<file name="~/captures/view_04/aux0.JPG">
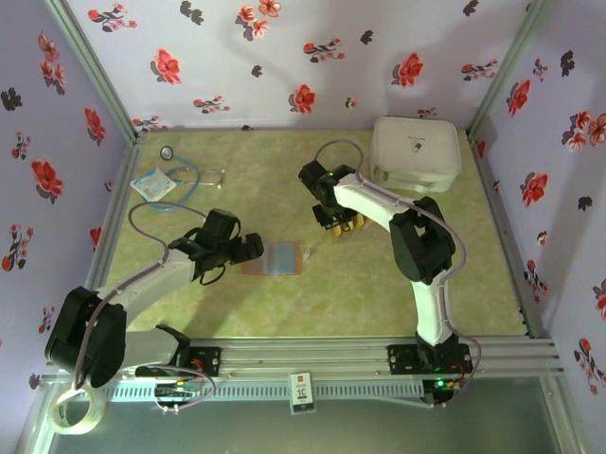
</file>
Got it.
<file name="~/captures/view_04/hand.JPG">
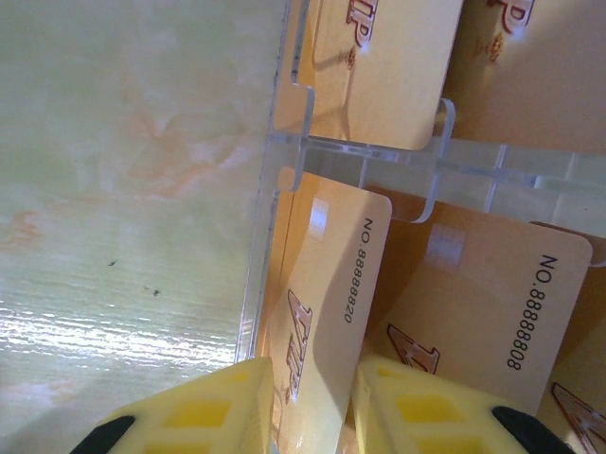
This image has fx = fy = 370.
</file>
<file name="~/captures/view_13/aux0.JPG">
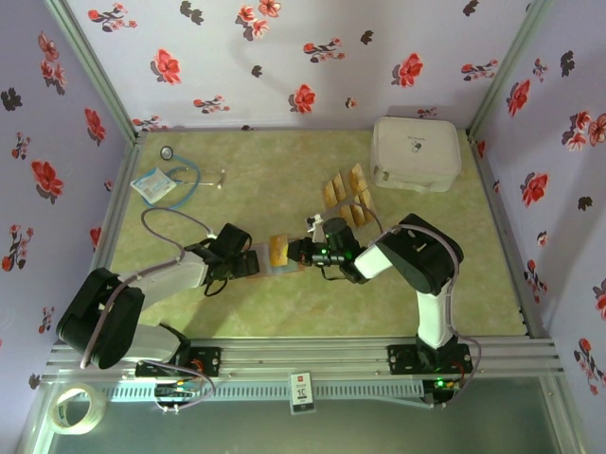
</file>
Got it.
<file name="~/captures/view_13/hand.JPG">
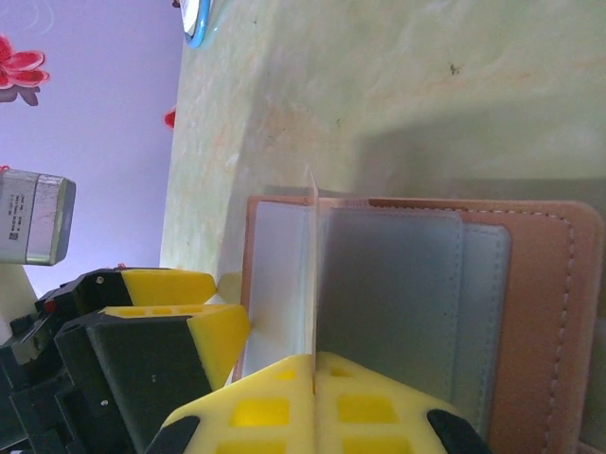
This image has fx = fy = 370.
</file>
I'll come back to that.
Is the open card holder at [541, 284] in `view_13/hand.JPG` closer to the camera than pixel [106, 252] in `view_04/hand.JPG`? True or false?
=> true
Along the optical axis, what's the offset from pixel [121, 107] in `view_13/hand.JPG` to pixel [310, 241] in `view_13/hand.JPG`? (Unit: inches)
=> -16.0 in
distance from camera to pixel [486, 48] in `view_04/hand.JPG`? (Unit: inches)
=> 3.0 in
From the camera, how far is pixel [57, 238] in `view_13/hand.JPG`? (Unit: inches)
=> 6.6 in
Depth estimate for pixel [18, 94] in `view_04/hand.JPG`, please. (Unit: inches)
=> 4.1 in
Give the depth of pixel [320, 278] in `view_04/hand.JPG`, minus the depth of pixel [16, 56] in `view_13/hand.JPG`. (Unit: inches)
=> -15.3 in
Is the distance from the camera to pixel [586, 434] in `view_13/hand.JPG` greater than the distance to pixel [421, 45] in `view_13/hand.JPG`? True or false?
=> false
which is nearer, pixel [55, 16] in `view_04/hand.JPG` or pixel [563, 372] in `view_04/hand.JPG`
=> pixel [563, 372] in `view_04/hand.JPG`
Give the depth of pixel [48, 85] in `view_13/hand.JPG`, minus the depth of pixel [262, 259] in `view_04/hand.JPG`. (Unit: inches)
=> 14.7 in
